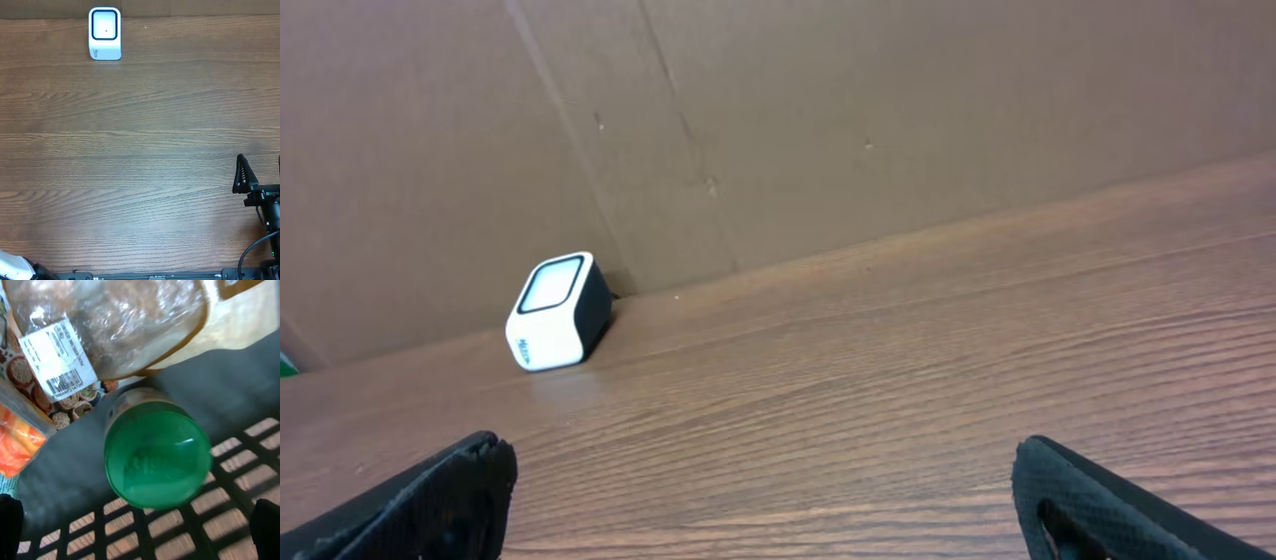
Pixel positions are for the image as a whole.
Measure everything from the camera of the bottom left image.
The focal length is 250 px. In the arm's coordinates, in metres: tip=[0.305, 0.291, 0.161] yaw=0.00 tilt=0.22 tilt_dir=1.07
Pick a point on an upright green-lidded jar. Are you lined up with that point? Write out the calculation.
Upright green-lidded jar: at (156, 458)
Going straight down, the gripper lands at: (121, 451)
Offset right in the image ≈ 0.020 m
Offset up in the image ≈ -0.004 m
Image right, in the arm's axes = (cos(yaw), sin(yaw)) = (cos(0.00), sin(0.00)) = (1.000, 0.000)
Image up, in the arm's axes = (-sin(yaw), cos(yaw)) = (0.000, 1.000)
Move = offset right × image right + offset up × image up = 0.020 × (1.000, 0.000) + (-0.004) × (0.000, 1.000) = (0.020, -0.004) m
Goal = tip + move = (0.305, 0.291) + (0.020, -0.004) = (0.325, 0.287) m
Length of the move = √(0.020² + (-0.004)²) = 0.02040 m
Lined up (within 0.02 m)? 0.02040 ≥ 0.02, so no
